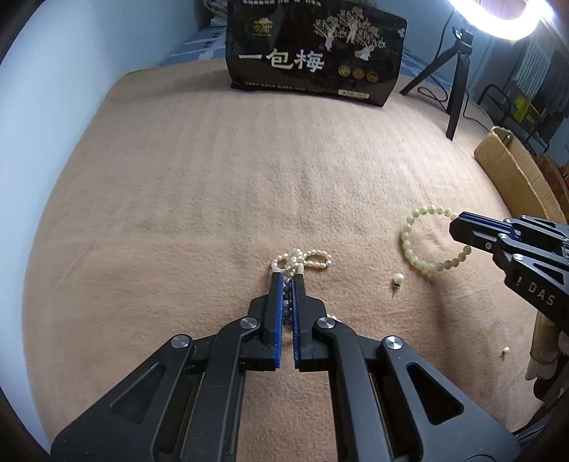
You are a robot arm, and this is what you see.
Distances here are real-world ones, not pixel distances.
Input: need distance pixel column 145, row 157 to pixel column 249, row 134
Output: Approx. 11.4cm
Input: need distance pixel column 113, row 248 to pixel column 367, row 291
Output: Approx. 20.2cm
Input: need distance pixel column 203, row 273 to pixel column 140, row 248
Output: Approx. 5.9cm
